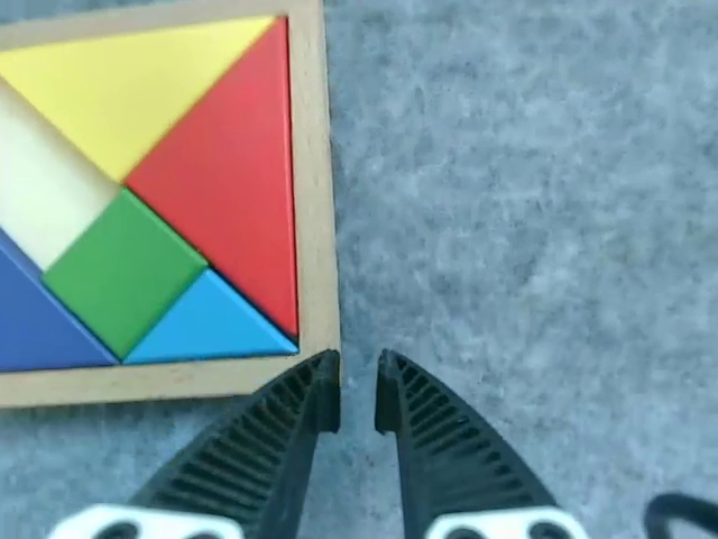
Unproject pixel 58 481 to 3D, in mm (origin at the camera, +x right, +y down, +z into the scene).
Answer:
(-89, 60, 144)

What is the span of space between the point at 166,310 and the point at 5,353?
0.161ft

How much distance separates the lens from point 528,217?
0.470 feet

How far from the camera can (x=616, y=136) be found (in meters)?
0.144

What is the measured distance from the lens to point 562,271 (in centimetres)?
14.0

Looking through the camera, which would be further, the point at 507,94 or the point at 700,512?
the point at 507,94

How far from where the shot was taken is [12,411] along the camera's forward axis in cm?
14.9

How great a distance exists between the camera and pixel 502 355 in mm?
138

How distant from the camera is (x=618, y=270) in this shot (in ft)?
0.454

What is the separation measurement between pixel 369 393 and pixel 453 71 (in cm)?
9.9

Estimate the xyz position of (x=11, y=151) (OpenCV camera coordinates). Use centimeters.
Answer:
(-11.2, -3.7, 15.7)

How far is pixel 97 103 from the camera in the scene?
15.4cm

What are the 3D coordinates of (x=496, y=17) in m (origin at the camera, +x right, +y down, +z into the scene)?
(0.038, -0.078, 0.156)

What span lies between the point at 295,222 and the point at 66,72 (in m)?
0.088

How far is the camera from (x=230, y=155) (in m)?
0.146

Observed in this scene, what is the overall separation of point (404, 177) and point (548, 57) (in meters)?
0.056

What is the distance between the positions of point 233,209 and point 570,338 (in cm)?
10.0

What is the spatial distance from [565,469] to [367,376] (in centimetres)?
5.7

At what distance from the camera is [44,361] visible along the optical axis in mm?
142

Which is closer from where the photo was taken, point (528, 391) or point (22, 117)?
point (528, 391)
